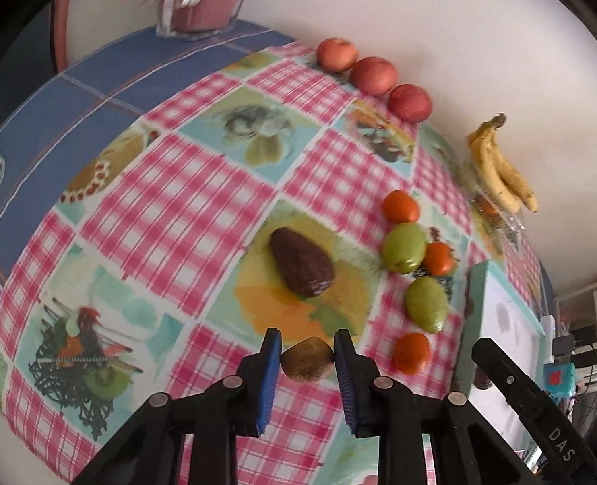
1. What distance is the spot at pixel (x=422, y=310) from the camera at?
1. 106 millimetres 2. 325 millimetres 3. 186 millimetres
3.
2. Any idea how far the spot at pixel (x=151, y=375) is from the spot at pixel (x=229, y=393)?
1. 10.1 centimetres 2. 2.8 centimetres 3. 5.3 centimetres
1.
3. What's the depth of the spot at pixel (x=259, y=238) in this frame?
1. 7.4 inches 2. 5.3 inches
1.
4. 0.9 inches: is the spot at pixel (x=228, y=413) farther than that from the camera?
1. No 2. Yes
2.
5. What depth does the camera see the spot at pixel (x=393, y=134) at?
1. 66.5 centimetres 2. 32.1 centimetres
2.
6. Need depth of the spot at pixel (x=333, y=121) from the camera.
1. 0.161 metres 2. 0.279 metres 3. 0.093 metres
2.
